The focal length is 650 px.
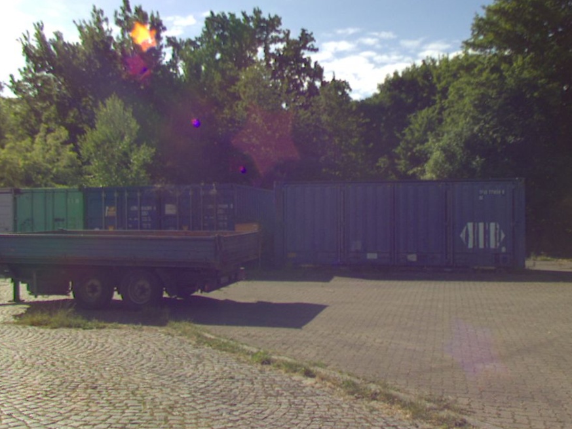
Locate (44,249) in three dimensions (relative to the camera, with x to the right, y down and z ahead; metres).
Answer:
(-4.43, 0.63, 12.03)

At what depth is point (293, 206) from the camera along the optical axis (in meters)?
19.4

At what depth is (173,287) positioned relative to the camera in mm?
11714

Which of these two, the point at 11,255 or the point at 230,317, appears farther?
the point at 11,255

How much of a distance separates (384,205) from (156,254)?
8.95 m

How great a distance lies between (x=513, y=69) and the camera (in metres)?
30.4

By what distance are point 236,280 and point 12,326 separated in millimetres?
4427

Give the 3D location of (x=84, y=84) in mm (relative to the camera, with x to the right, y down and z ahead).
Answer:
(-12636, -7925, 41158)

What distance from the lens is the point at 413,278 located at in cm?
1657

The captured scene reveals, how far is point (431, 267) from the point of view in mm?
18492

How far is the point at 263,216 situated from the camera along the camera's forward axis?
2241 cm

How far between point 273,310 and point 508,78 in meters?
22.9

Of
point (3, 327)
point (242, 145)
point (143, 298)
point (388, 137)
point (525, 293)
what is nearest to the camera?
point (3, 327)

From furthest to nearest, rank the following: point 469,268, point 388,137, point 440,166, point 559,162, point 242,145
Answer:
point 388,137 > point 242,145 > point 440,166 > point 559,162 > point 469,268

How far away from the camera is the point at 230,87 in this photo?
43.9m

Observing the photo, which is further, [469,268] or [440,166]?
[440,166]

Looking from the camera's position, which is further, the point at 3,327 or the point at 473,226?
the point at 473,226

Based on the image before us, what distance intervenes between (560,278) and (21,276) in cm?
1227

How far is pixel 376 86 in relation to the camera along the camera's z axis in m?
69.4

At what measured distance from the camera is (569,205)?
1366 inches

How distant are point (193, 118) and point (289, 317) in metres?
29.5

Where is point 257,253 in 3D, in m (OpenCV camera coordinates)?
(-0.57, 0.79, 13.49)

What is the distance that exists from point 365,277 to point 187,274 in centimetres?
627
